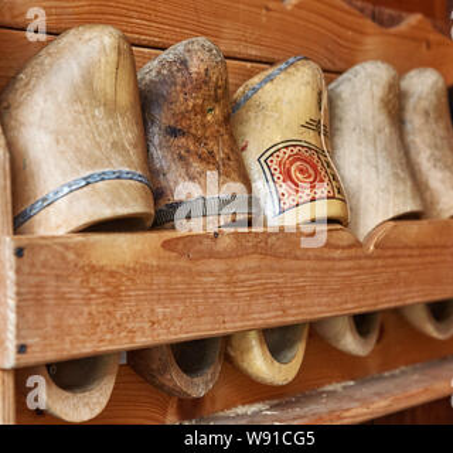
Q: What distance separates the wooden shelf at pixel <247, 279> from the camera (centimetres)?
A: 91.2cm
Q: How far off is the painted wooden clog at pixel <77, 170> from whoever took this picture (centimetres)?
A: 84.2cm
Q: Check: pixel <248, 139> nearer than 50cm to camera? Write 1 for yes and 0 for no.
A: 0
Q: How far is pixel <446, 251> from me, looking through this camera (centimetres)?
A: 111.4cm
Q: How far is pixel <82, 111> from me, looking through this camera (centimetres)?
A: 86.2cm
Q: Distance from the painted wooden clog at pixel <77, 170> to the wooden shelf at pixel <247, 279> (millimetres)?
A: 166mm
